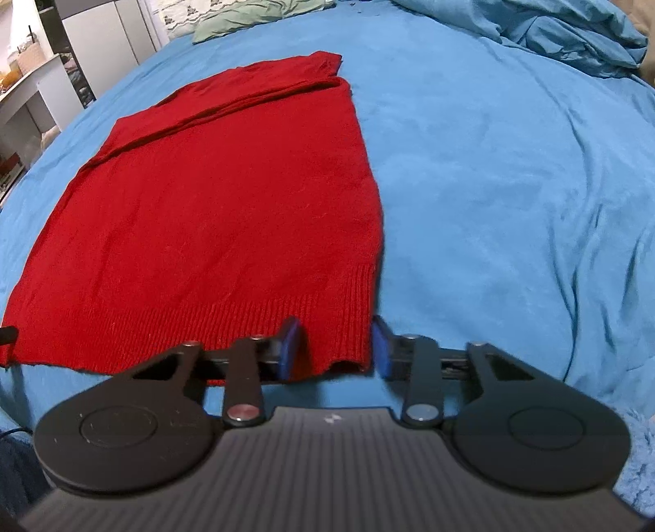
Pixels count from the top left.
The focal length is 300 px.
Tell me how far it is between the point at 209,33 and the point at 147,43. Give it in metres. 0.574 m.
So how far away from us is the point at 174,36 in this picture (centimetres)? 118.6 cm.
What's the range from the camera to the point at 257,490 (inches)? 1.6 in.
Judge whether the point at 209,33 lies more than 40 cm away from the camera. Yep.
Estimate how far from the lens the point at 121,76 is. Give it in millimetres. 1188 mm.
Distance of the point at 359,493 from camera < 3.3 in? Yep.
